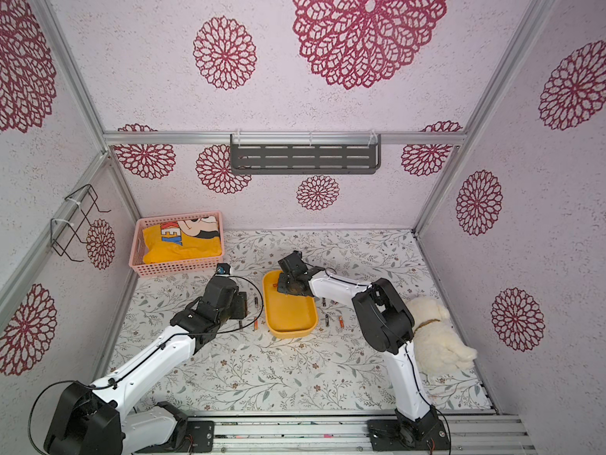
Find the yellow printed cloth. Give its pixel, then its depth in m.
(198, 235), 1.132 m
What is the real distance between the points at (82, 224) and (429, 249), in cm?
128.0
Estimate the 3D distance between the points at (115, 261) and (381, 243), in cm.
104.4
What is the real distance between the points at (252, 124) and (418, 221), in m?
0.806
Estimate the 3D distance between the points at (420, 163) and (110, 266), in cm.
118.5
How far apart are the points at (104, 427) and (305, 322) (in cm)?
66.7
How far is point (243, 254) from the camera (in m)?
1.160
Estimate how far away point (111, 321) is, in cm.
102.4
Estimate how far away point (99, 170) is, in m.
0.910
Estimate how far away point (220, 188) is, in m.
1.129
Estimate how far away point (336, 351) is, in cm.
90.9
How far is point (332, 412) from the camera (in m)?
0.800
